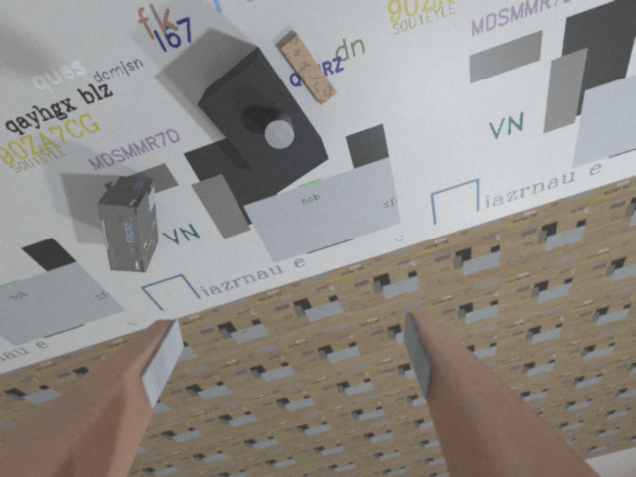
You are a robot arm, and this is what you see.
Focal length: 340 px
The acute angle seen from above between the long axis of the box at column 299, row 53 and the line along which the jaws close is 55°.
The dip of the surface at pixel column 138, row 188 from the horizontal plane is 90°.
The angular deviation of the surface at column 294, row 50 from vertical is 90°.
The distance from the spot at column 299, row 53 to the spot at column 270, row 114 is 6.0 cm.
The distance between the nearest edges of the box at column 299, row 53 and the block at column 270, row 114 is 1.3 cm.
